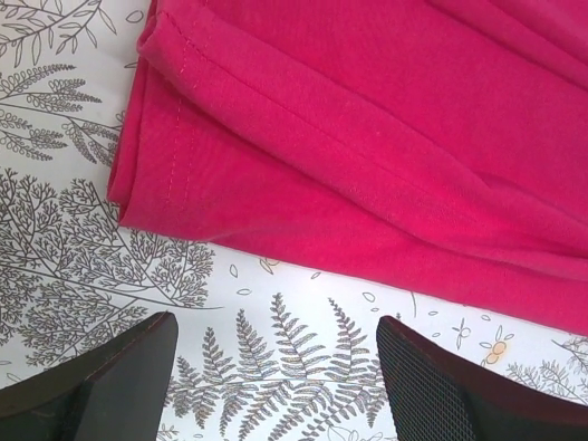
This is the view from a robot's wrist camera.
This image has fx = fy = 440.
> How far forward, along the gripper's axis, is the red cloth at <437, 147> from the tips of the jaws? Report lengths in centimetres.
~8.4 centimetres
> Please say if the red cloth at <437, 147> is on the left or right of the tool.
Right
